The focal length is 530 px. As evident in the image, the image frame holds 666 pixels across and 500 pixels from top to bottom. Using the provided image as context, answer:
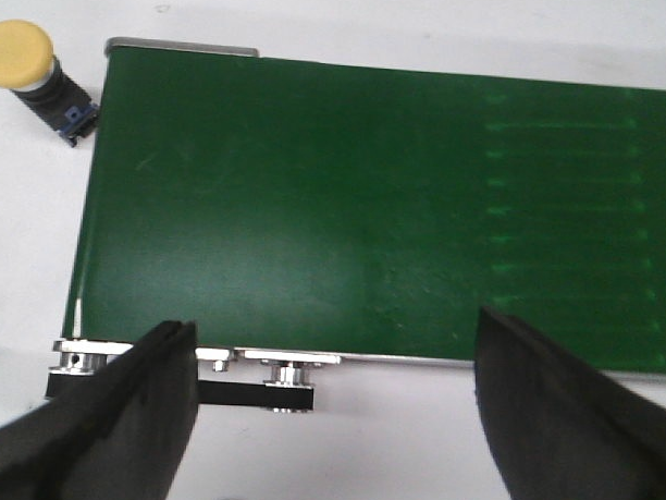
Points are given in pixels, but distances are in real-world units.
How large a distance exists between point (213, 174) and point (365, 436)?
0.170 metres

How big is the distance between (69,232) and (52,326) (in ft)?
0.183

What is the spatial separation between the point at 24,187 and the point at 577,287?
321mm

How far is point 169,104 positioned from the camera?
0.895ft

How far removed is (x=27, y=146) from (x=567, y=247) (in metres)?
0.322

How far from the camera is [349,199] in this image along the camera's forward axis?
268mm

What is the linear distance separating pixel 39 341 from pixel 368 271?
0.642 feet

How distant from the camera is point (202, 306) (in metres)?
0.252

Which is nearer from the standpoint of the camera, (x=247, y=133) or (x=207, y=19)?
(x=247, y=133)

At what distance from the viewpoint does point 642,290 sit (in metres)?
0.267

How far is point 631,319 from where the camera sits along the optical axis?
264 millimetres

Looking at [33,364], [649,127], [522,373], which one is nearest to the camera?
[522,373]

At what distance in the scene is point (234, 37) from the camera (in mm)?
361

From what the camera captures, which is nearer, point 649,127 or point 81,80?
point 649,127

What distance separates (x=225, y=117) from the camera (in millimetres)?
273

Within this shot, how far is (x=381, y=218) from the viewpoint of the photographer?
0.267 m

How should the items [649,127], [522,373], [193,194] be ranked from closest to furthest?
[522,373]
[193,194]
[649,127]

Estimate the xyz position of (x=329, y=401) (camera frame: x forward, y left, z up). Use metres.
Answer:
(0.315, 0.002, -0.088)

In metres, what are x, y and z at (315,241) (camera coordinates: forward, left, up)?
(0.263, 0.009, 0.004)

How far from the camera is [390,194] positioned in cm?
27.0

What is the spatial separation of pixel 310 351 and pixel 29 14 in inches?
11.86

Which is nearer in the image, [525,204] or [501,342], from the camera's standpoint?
[501,342]

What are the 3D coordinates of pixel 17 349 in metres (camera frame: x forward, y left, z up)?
(0.309, 0.179, -0.056)
